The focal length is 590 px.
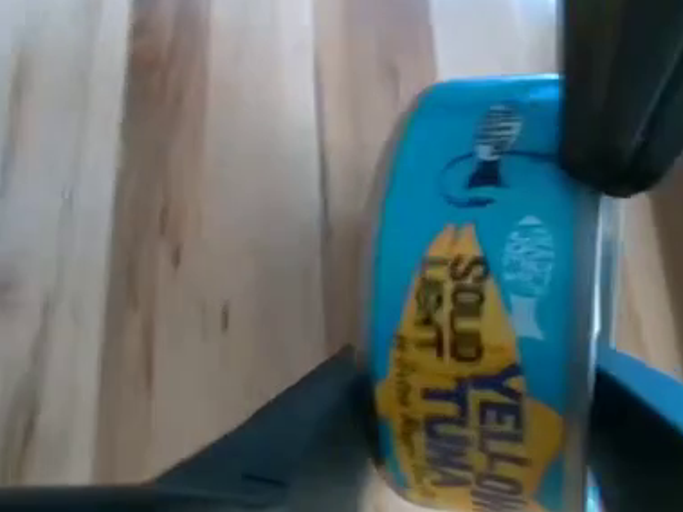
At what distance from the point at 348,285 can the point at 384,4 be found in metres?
0.093

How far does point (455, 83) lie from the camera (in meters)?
0.094

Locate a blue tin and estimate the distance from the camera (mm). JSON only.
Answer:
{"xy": [491, 300], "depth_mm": 76}

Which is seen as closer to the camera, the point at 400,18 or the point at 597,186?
the point at 597,186

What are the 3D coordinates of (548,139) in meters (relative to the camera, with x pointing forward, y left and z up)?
(0.078, -0.029, 0.016)

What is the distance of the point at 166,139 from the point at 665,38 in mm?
96

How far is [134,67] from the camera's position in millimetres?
127

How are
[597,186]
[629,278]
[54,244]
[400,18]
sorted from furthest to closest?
[629,278], [400,18], [54,244], [597,186]

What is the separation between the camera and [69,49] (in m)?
0.121

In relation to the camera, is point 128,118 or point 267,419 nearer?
point 267,419

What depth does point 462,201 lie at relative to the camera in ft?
0.261

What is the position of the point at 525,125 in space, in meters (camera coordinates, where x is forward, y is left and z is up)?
(0.080, -0.026, 0.019)

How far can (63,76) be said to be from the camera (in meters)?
0.119

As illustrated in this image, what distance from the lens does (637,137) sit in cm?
6.4

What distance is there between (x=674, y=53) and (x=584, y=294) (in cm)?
3.0

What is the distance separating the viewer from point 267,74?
0.477 ft

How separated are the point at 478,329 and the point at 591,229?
2.0 centimetres

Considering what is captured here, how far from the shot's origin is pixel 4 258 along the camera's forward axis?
104mm
